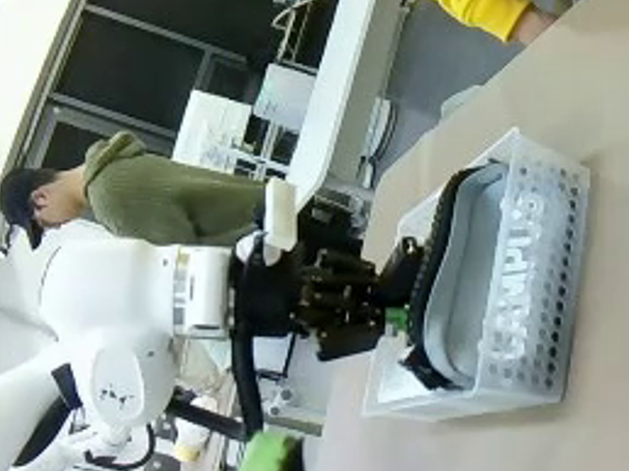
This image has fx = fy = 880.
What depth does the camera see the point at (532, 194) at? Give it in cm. 65.5
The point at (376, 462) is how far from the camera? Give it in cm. 101.1
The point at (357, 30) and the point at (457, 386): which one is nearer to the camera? point at (457, 386)
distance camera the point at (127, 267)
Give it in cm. 77.7
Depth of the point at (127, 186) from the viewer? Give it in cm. 260.5
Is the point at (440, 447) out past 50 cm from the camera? Yes.
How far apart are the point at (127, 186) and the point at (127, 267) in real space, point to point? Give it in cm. 187.9
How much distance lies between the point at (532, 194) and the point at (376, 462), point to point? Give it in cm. 47.5
